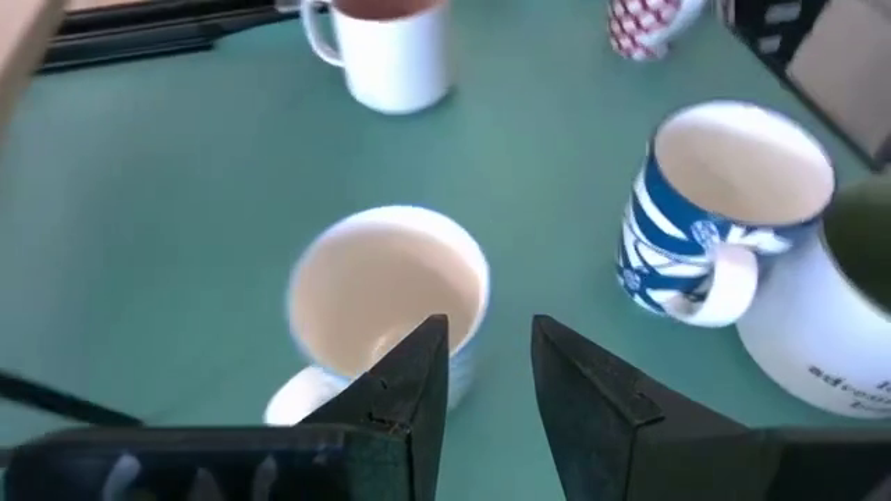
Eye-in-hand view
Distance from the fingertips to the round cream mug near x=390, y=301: 13.3 centimetres.
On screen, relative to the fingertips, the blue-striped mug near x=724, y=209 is higher.
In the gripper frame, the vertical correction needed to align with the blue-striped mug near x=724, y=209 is 0.5 centimetres up.
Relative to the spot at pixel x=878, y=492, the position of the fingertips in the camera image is higher.
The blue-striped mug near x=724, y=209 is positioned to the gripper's right.
